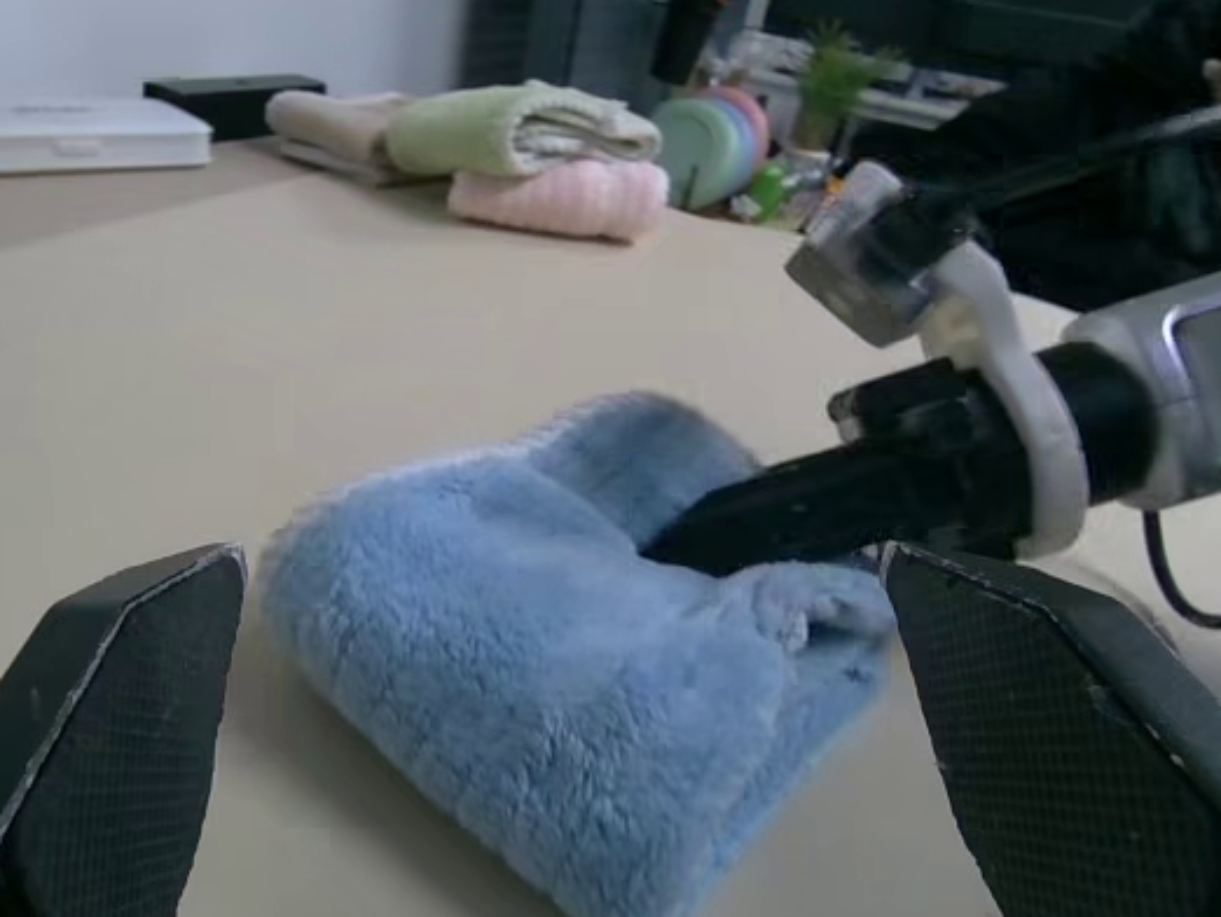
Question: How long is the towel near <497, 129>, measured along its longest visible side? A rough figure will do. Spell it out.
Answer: eighteen centimetres

